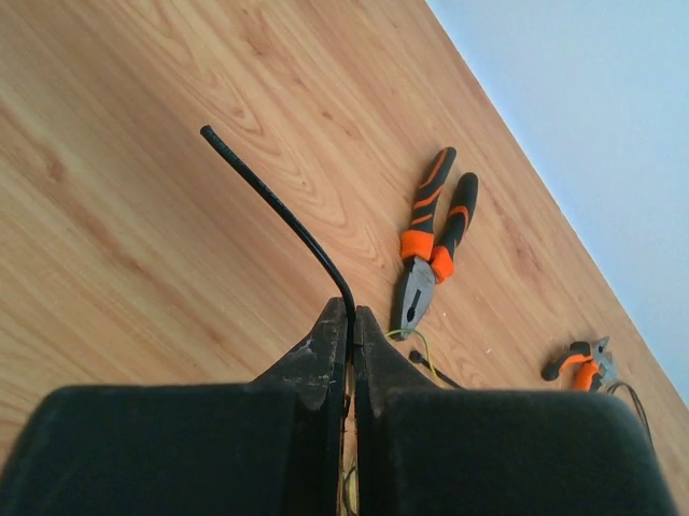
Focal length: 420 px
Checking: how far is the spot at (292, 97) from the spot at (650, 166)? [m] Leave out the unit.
0.462
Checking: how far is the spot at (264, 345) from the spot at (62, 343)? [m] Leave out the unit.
0.098
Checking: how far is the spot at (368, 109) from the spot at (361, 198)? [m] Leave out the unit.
0.090
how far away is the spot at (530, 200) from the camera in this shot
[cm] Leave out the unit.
52.1
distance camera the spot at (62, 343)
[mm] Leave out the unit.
181
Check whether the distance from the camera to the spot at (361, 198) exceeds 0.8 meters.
No
